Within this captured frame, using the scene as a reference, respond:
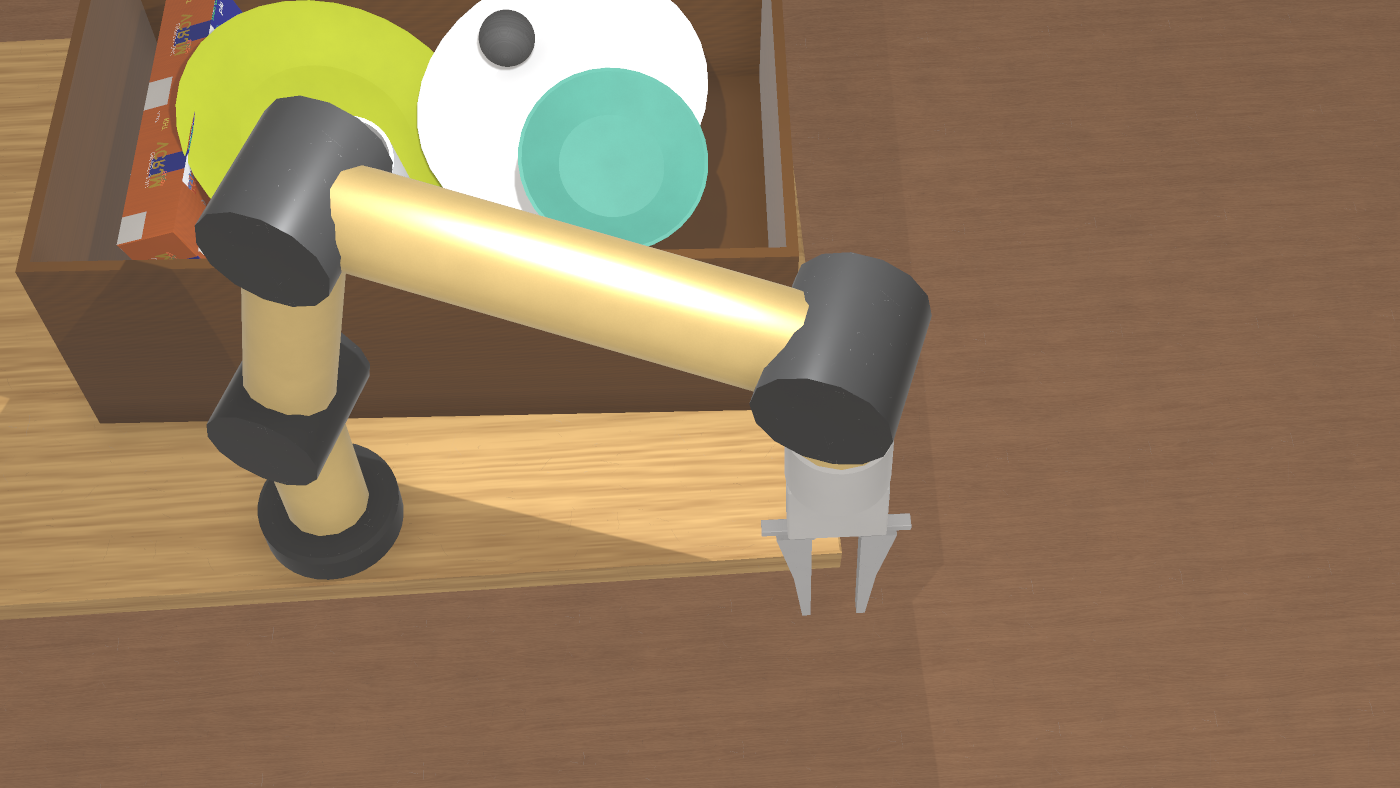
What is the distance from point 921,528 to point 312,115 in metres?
1.59

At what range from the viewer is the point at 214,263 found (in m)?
1.07

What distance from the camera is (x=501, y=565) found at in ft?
4.71

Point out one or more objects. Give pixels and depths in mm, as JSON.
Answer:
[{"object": "plate", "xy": [614, 155], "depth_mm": 1445}]

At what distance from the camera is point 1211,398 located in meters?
2.62

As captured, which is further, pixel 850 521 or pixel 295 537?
pixel 295 537

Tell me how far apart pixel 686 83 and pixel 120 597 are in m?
0.64

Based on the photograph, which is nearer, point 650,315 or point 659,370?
point 650,315

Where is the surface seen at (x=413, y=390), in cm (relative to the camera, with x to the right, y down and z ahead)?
(-24.4, -0.3, 147.8)

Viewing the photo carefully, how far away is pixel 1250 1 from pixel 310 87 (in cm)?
209.8

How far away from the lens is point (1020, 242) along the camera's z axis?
2.79 metres

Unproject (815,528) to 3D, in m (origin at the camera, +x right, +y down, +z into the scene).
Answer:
(0.079, 0.092, 1.186)

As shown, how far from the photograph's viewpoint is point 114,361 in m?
1.43

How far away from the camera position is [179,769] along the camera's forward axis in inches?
91.04

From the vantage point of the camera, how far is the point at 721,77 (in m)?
1.72

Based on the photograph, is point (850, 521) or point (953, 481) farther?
point (953, 481)

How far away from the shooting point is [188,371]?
1.45m

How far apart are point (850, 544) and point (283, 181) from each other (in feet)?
5.16
